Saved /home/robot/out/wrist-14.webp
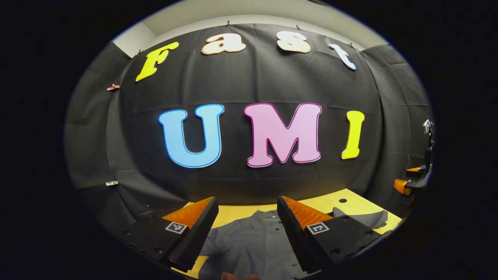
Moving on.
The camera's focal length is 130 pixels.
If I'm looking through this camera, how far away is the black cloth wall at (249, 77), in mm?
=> 475 mm
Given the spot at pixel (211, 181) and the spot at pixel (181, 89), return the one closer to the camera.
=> the spot at pixel (181, 89)
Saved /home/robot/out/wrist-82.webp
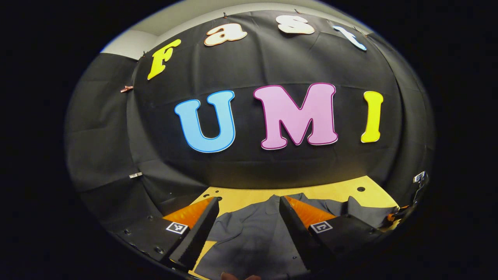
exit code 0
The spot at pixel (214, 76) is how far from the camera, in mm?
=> 481 mm
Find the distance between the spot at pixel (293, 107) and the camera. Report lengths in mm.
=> 458 mm
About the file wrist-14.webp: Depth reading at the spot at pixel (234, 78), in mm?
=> 476 mm
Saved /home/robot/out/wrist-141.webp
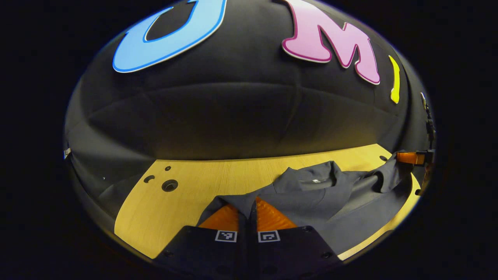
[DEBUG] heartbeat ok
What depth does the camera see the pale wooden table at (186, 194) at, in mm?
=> 268 mm
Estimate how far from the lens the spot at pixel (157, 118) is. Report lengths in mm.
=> 240 mm
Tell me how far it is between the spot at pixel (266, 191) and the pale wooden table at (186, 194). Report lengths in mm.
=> 200 mm
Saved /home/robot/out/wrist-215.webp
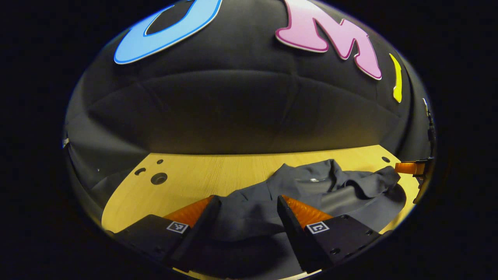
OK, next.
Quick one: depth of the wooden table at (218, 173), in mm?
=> 304 mm
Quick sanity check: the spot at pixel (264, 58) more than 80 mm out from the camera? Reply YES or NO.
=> YES
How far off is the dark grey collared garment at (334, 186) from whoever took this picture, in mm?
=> 226 mm
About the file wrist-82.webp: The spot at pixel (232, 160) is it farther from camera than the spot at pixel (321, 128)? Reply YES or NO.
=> YES
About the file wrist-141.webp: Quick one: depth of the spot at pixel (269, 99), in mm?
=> 238 mm
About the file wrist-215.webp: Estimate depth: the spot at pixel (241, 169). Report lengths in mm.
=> 318 mm
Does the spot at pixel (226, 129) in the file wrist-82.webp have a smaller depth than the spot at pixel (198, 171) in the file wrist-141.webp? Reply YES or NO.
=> NO
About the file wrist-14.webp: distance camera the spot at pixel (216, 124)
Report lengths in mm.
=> 506 mm
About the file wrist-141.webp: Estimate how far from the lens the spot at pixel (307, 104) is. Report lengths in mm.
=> 248 mm
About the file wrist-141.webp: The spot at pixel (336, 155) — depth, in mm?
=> 374 mm
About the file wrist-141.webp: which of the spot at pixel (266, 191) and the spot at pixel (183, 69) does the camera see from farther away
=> the spot at pixel (266, 191)
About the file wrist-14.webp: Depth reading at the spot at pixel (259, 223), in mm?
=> 482 mm
